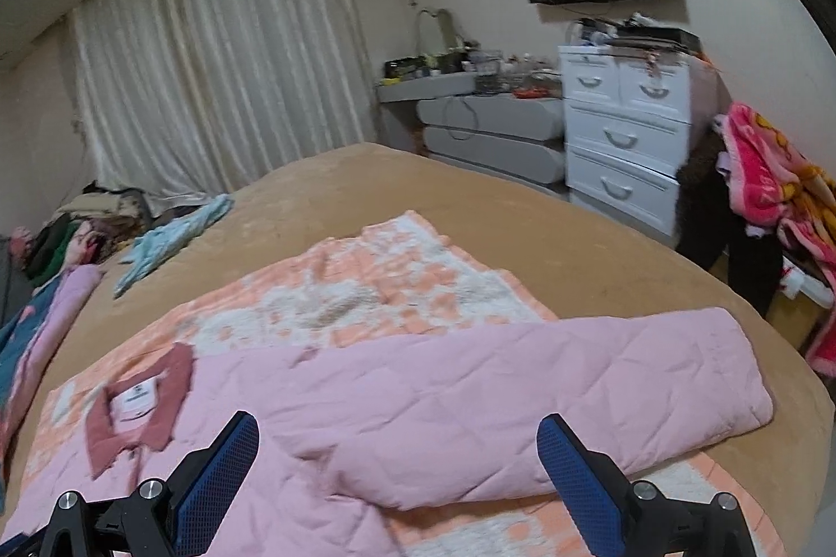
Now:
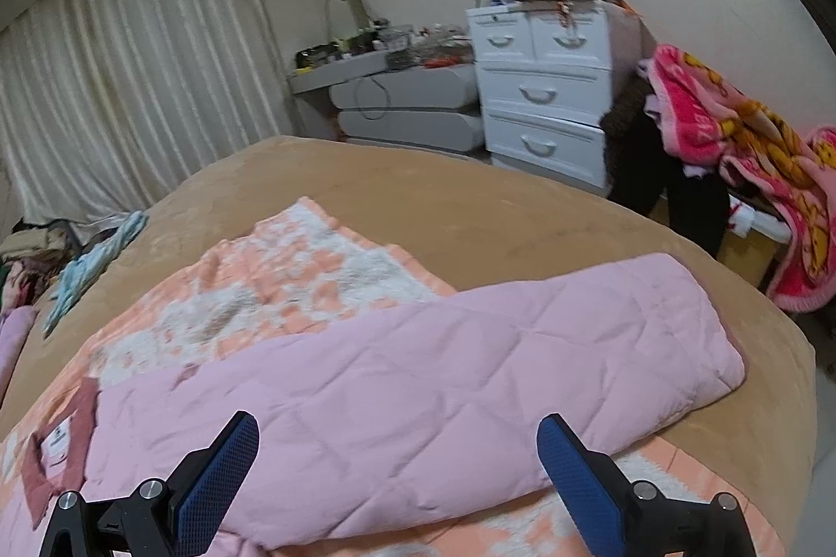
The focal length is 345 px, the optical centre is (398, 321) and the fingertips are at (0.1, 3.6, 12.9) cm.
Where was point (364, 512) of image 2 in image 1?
[496, 480]
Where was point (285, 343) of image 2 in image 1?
[413, 341]
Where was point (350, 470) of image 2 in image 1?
[485, 447]
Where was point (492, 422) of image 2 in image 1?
[591, 421]
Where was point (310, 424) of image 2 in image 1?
[450, 408]
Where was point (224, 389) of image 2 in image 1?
[354, 373]
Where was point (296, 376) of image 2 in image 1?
[433, 369]
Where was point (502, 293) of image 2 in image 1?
[596, 324]
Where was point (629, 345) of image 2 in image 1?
[690, 377]
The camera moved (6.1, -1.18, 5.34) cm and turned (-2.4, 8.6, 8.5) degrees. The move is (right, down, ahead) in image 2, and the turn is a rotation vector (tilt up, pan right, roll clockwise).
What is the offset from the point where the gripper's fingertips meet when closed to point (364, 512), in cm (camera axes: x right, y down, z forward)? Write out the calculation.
Match in image 1: (496, 480)
Lens distortion: too large to triangulate
Depth by eye ~ 15.0 cm
Right of the camera ~ -1.7 cm
Down from the camera ~ 9.4 cm
From the fingertips = (right, down, depth) - fingertips = (-1.7, 9.4, 15.0) - (0.1, 3.6, 12.9) = (-1.8, 5.8, 2.1) cm
Between the fingers? no
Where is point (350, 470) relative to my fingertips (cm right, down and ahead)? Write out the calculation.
Match in image 1: (485, 447)
Lens distortion: too large to triangulate
Depth by eye ~ 16.5 cm
Right of the camera ~ -2.5 cm
Down from the camera ~ 7.7 cm
From the fingertips = (right, down, depth) - fingertips = (-2.5, 7.7, 16.5) - (0.1, 3.6, 12.9) = (-2.6, 4.1, 3.6) cm
Between the fingers? no
